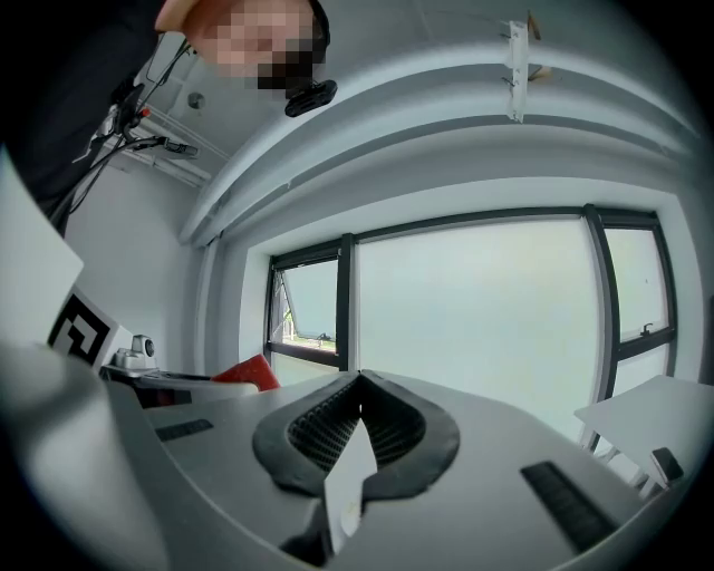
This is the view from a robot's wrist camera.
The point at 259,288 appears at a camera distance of 57 in.
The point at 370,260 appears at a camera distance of 45 in.
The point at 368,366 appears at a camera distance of 41 in.
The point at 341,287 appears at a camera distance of 44 in.
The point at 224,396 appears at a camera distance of 4 in.
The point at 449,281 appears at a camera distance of 35 in.
